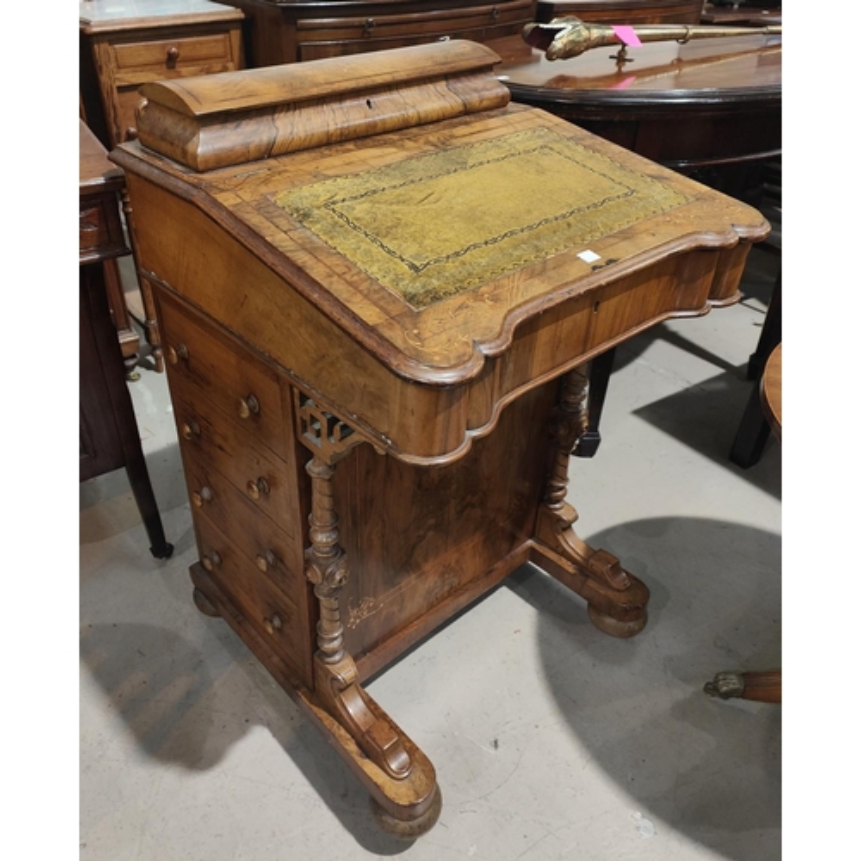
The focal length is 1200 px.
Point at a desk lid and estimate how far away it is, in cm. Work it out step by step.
Position in the image: (433, 243)
Opposite edges: (138, 228), (743, 259)
Apparent size = √((743 - 138)² + (259 - 228)²) = 606 px
True size ≈ 61.2 cm
Distance from the camera = focal length × true size / apparent size = 1200 × 61.2 / 606 = 121.2 cm
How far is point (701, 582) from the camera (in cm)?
182.0
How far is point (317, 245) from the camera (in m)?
1.158
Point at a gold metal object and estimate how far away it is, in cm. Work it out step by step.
Position in the image: (600, 37)
Opposite edges: (524, 40), (782, 30)
Apparent size = √((782 - 524)² + (40 - 30)²) = 258 px
True size ≈ 37.8 cm
Distance from the camera = focal length × true size / apparent size = 1200 × 37.8 / 258 = 175.8 cm
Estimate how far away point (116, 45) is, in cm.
202.2
